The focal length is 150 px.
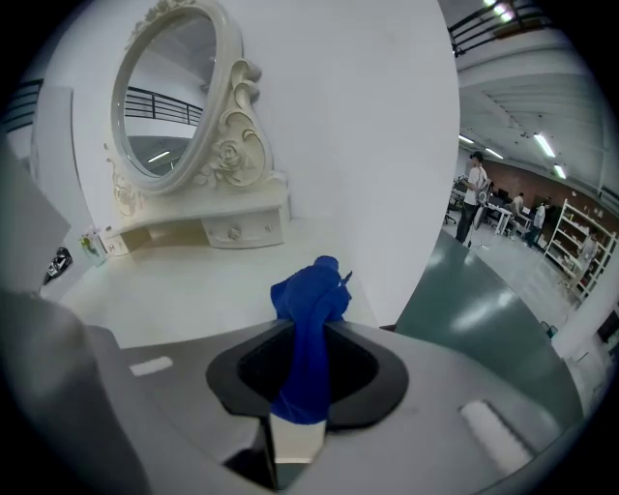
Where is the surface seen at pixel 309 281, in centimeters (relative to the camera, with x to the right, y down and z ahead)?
(0.0, 2.8, 11.3)

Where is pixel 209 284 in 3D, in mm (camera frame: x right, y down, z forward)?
(-161, 61, 206)

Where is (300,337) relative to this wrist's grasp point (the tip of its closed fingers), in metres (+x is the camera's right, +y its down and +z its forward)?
(0.001, 0.011, -0.014)

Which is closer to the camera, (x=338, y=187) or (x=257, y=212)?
(x=257, y=212)

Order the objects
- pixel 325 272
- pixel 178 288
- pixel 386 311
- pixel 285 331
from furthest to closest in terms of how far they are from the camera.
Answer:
pixel 386 311, pixel 178 288, pixel 325 272, pixel 285 331

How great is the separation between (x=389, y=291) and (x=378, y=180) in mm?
454

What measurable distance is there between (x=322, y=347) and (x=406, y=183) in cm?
44.0

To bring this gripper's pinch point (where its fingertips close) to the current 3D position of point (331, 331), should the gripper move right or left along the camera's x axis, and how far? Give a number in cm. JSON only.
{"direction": "right", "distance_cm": 2.2}

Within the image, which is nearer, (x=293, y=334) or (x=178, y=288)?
(x=293, y=334)

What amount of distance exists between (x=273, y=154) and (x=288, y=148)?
38 mm

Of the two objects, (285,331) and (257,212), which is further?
(257,212)

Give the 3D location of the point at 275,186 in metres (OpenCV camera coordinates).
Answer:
(-0.080, -0.145, 0.327)

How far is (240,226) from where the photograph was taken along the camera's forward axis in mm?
256

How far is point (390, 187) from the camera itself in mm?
347

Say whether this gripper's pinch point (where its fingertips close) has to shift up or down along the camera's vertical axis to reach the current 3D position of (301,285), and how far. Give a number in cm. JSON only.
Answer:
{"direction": "up", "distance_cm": 2.3}

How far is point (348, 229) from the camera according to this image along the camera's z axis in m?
0.41

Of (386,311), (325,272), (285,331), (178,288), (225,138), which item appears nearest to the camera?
(285,331)

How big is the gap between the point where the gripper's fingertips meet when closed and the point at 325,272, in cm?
4.1

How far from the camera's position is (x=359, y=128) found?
27.0cm

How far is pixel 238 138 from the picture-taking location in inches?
10.47

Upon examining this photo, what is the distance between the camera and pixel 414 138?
10.97 inches

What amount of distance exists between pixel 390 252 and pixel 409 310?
535 millimetres

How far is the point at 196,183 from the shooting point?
318 millimetres

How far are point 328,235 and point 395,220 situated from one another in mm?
237

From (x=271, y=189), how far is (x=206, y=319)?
292 millimetres

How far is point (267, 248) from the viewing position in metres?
0.28

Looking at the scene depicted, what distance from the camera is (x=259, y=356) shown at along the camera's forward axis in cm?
6.3
